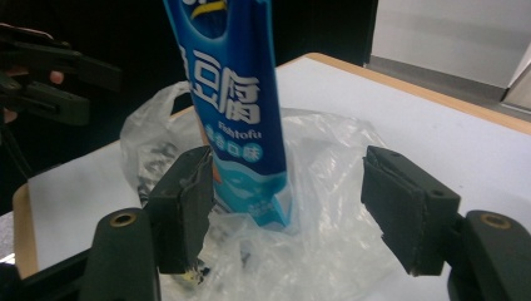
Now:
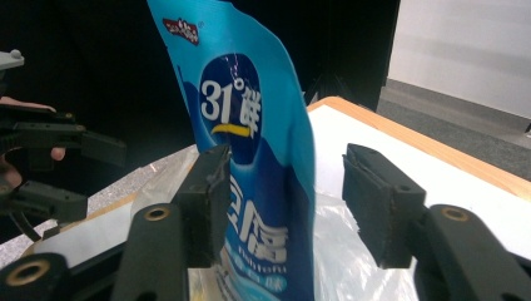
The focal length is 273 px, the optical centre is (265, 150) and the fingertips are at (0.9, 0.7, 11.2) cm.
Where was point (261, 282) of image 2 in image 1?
[239, 154]
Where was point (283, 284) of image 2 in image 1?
[259, 151]
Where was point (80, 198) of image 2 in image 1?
[83, 100]
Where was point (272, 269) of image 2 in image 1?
[248, 135]
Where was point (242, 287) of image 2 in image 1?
[224, 172]
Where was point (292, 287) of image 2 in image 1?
[267, 155]
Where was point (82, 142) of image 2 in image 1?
[79, 66]
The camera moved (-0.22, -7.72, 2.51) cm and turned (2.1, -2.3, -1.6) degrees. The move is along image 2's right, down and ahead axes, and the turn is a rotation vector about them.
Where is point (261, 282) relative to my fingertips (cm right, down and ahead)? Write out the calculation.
In image 1: (239, 154)
Lens distortion: small
With the camera's turn undone = (239, 154) rotated by (-2.1, 2.3, 1.6) degrees = (250, 163)
Parallax in y = 163 − 282 = -119 px
Pixels from centre = 163 − 150 = 13 px
Depth = (focal length × move down − pixels from centre × move ahead) ÷ parallax = (273 × (-7.72) − 13 × 2.51) ÷ (-119) = (-2107.56 − 32.63) ÷ (-119) = -2140.19 ÷ (-119) = 18.0 cm
Right of the camera = (x − centre x) × depth ÷ focal length = (261 − 265) × 18.0 ÷ 273 = -0.3 cm
Down from the camera = (y − centre y) × depth ÷ focal length = (282 − 150) × 18.0 ÷ 273 = 8.7 cm
From the fingertips = (right, down, depth) − fingertips = (-0.3, 8.7, 18.0) − (0.9, 0.7, 11.2) = (-1.2, 8.0, 6.8) cm
Between the fingers? no
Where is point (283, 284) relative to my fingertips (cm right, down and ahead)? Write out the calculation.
In image 1: (259, 151)
Lens distortion: small
With the camera's turn undone = (259, 151) rotated by (-2.1, 2.3, 1.6) degrees = (270, 161)
Parallax in y = 161 − 284 = -123 px
Pixels from centre = 161 − 150 = 11 px
Depth = (focal length × move down − pixels from centre × move ahead) ÷ parallax = (273 × (-7.72) − 11 × 2.51) ÷ (-123) = (-2107.56 − 27.61) ÷ (-123) = -2135.17 ÷ (-123) = 17.4 cm
Right of the camera = (x − centre x) × depth ÷ focal length = (283 − 265) × 17.4 ÷ 273 = 1.1 cm
Down from the camera = (y − centre y) × depth ÷ focal length = (284 − 150) × 17.4 ÷ 273 = 8.5 cm
From the fingertips = (right, down, depth) − fingertips = (1.1, 8.5, 17.4) − (0.9, 0.7, 11.2) = (0.2, 7.8, 6.2) cm
Between the fingers? no
